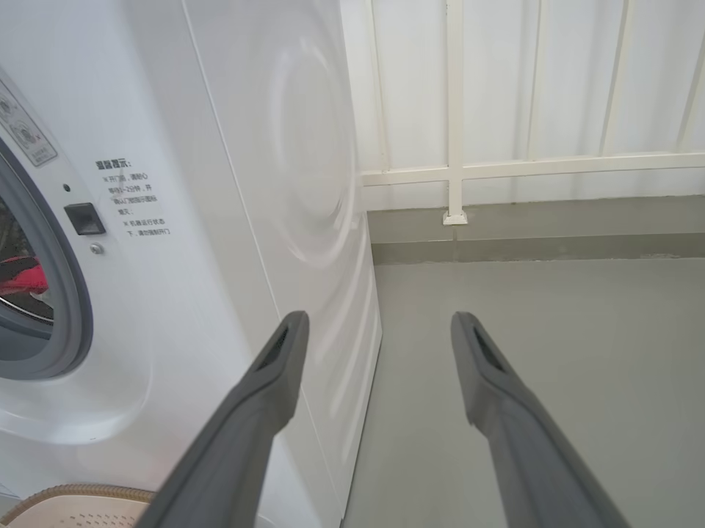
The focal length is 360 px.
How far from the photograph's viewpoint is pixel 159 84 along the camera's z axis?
20.0cm

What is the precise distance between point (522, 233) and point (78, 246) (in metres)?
1.061

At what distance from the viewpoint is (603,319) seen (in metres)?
0.792

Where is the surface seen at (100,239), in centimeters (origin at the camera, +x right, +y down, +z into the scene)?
(-18.3, -1.7, 27.0)

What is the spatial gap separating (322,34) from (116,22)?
0.345 m

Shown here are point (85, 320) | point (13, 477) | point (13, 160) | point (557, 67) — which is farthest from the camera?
point (557, 67)

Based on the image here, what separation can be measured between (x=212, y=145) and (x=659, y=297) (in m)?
1.038

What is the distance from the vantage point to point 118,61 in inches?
7.39

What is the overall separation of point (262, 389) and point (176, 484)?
0.94 inches

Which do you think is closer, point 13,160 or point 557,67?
point 13,160

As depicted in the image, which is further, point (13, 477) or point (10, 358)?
point (13, 477)

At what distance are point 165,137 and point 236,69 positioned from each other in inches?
3.76

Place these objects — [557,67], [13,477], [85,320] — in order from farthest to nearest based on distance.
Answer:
[557,67] → [13,477] → [85,320]

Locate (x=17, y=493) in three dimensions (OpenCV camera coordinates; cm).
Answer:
(-53.2, 36.2, 53.8)

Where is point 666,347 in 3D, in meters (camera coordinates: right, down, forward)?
(0.643, 0.171, 0.684)

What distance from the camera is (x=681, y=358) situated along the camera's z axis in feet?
2.145

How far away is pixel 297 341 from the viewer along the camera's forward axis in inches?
3.81

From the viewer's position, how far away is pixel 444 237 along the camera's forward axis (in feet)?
3.677

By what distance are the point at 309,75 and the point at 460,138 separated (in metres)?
0.756

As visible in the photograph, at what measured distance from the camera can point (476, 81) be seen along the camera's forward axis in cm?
110.7

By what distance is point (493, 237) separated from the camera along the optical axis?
3.520 feet

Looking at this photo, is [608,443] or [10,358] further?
[608,443]

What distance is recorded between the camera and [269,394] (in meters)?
0.078
